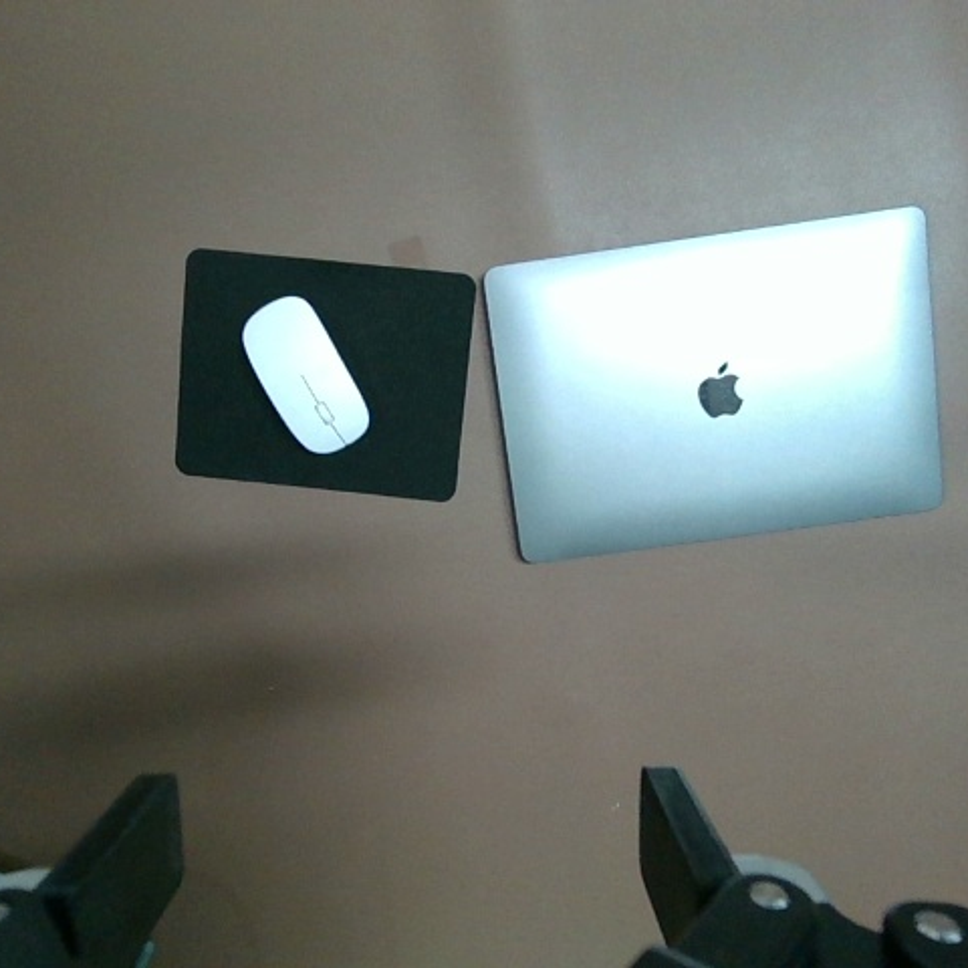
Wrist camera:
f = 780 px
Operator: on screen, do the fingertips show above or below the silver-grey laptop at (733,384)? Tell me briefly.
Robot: The fingertips appear below the silver-grey laptop at (733,384) in the image.
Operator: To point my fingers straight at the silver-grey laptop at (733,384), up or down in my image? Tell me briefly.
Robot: Looks like up.
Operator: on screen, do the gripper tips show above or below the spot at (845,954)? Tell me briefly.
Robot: The gripper tips appear above the spot at (845,954) in the image.
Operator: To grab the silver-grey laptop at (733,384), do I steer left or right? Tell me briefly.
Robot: right
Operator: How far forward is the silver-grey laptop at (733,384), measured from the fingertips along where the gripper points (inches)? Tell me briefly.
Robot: Approx. 15.4 inches.
